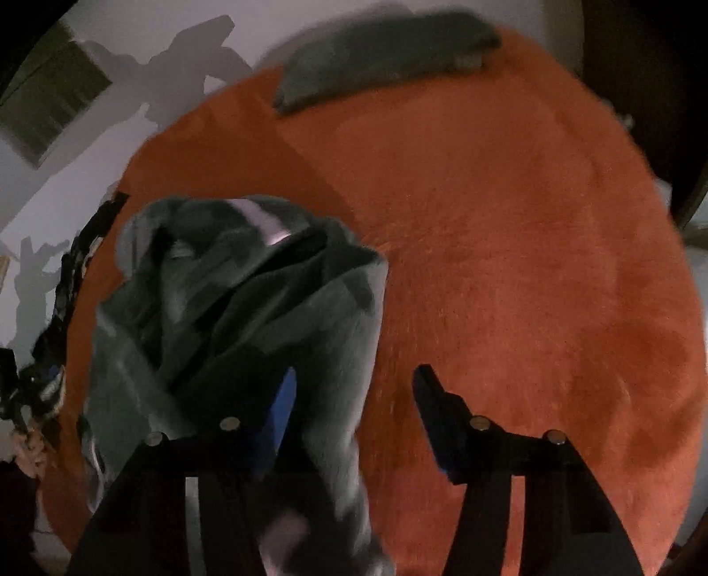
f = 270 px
From the lens, the crumpled grey fleece garment at pixel (248, 310) is about 184 millimeters away.
From where the picture was taken, pixel (361, 340) is about 149 millimeters away.
The depth of the orange bed cover at pixel (508, 265) is 164 millimeters.
The distance from the camera to pixel (571, 224) comes out to 154 millimeters.
Measured from the camera, pixel (529, 269) sits behind pixel (531, 423) by 33 millimeters.
